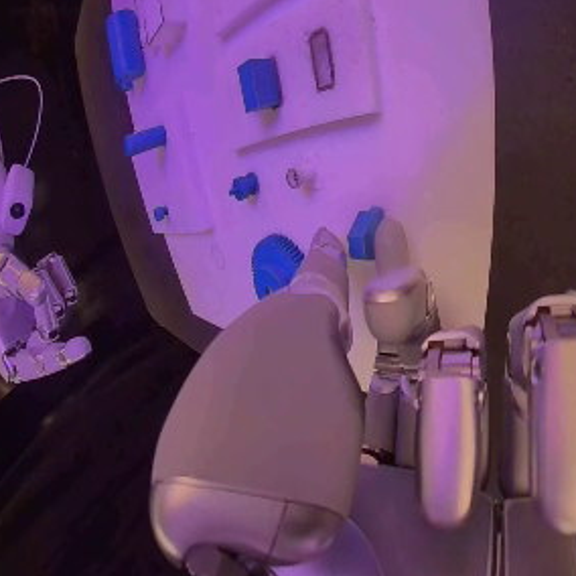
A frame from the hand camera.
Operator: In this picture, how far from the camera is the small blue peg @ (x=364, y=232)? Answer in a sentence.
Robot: The camera is 5.3 inches from the small blue peg @ (x=364, y=232).
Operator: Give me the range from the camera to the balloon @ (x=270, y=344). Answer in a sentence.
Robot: I can't see the balloon here.
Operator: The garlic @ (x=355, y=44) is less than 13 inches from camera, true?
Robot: I don't see a garlic.
